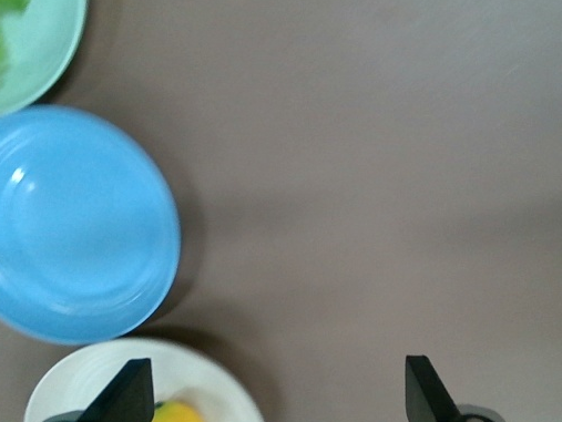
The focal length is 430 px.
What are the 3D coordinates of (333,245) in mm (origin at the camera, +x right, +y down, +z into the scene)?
(44, 28, 355)

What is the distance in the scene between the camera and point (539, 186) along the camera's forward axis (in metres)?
0.32

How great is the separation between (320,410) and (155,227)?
0.22 metres

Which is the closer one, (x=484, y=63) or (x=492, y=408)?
(x=484, y=63)

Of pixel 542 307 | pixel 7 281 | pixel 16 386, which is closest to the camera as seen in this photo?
pixel 542 307

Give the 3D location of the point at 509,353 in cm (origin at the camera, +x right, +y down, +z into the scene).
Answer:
(19.5, 12.2, 35.2)

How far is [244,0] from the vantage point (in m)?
0.32

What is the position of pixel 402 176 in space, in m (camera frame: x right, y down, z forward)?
(0.097, -0.027, 0.334)

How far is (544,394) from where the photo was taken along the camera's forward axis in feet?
1.17

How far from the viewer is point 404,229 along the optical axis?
343 mm

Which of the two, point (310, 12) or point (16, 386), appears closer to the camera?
point (310, 12)

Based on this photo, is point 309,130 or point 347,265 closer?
point 309,130

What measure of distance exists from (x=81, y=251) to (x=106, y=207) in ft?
0.16

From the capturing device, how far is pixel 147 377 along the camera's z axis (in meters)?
0.15

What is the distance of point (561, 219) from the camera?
0.32 m

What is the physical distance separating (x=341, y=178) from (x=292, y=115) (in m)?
0.06

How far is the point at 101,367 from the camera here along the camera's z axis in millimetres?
388

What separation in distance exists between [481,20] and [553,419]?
0.34 meters

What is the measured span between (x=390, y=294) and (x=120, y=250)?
0.754 feet

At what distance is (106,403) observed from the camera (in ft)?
0.40

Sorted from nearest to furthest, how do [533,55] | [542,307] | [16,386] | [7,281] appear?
1. [533,55]
2. [542,307]
3. [7,281]
4. [16,386]

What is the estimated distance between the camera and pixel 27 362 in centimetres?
41.3

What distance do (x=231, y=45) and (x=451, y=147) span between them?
0.19 meters
